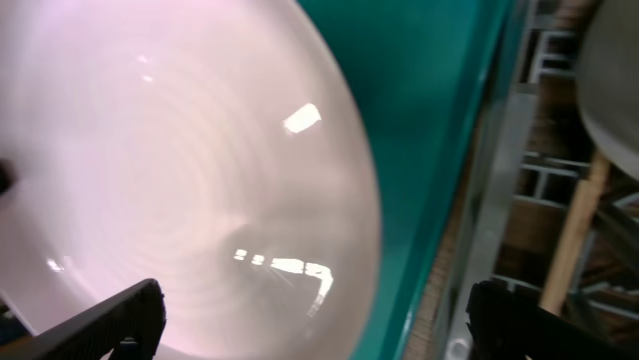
How far forward is the round white plate located at <185, 146>, measured from the fingertips along where the gripper points in m?
0.04 m
how far left-right is the teal tray located at <411, 45> relative to the hand
In m, please.
right 0.06 m
How far up or down in the gripper frame must the TCP shift to be aligned with the teal tray located at <411, 45> in m?
up 0.06 m
Give me the in-plane correction for aiming the gripper at the round white plate located at <185, 146>. In m, please.
left 0.05 m and up 0.03 m
Can you tell how far the teal tray located at <411, 45> is from the camera in m?
0.21 m
